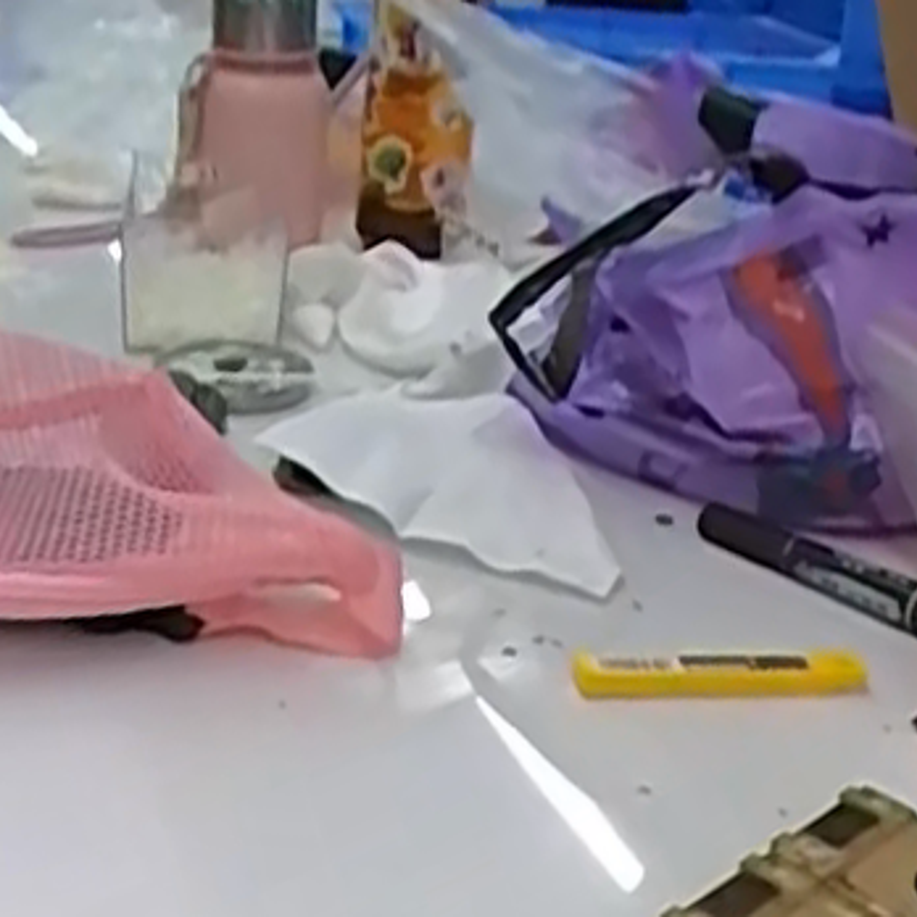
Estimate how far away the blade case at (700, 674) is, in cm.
56.4
